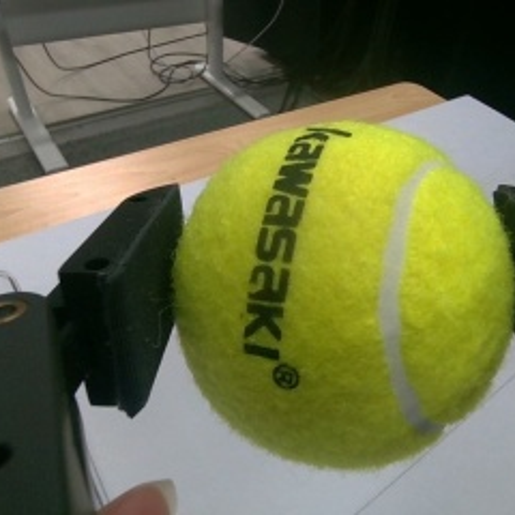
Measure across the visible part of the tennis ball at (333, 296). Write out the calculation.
Real span: about 6.6 cm
Endpoints: (177, 296), (513, 296)
Apparent span = 513 - 177 = 336 px
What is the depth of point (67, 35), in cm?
148.5
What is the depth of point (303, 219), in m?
0.079
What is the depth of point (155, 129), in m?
1.734
